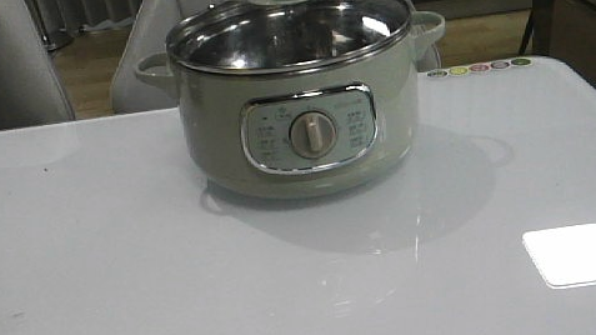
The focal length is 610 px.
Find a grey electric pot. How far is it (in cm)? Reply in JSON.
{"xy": [291, 79], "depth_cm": 51.0}
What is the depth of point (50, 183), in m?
0.69
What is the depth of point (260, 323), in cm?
47.1
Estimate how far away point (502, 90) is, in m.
0.76
